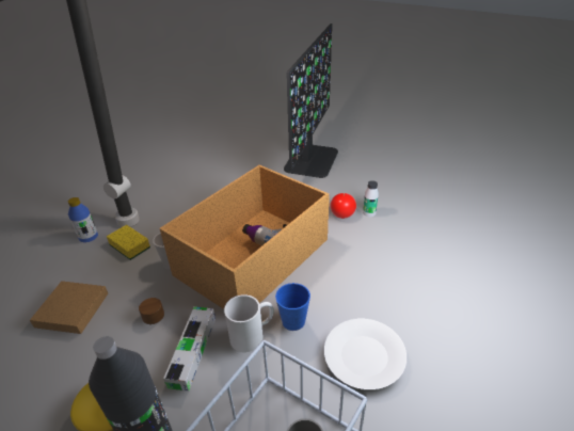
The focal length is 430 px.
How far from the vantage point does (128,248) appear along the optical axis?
1.255 m

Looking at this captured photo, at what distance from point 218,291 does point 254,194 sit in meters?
0.386

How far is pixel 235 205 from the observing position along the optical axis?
4.285ft

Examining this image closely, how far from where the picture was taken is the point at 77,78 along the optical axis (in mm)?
2421

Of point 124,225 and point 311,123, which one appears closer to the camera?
point 124,225

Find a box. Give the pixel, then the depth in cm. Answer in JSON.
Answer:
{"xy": [69, 307], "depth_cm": 109.4}

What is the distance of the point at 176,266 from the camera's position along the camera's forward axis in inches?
45.70

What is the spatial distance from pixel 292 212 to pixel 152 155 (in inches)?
28.32

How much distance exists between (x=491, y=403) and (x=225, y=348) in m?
0.592

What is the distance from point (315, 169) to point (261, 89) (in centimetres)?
83.7

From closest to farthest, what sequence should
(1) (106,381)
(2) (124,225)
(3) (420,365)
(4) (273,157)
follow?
(1) (106,381) < (3) (420,365) < (2) (124,225) < (4) (273,157)

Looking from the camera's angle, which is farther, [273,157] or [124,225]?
[273,157]

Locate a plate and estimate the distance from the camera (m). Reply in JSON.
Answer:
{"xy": [365, 353], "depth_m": 0.989}

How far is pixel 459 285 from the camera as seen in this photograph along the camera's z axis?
114.8 cm

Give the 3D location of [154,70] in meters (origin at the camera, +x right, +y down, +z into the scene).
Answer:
(-0.750, -0.818, 2.493)

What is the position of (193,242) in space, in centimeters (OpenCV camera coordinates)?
(-26.0, 7.6, 122.0)

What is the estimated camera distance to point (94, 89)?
3.617 feet

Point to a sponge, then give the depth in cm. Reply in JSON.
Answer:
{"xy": [128, 242], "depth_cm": 127.3}

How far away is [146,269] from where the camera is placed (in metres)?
1.235

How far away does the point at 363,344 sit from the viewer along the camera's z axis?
1.009 meters
